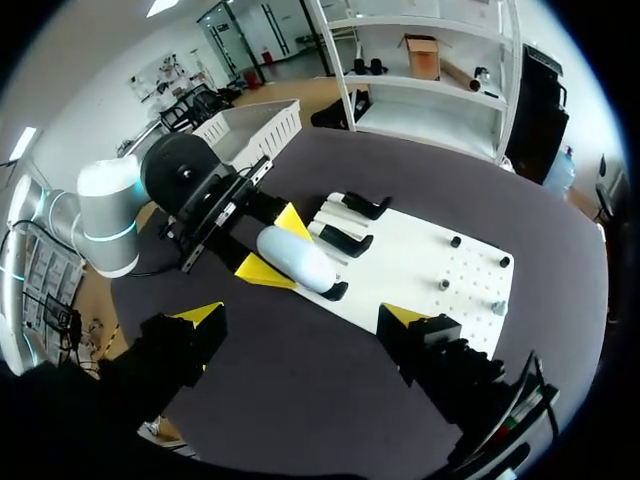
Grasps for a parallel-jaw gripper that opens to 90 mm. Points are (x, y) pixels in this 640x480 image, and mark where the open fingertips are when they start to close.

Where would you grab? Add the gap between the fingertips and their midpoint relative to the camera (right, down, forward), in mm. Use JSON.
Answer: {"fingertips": [[338, 260], [354, 232]], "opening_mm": 43, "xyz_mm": [49, 16, 261]}

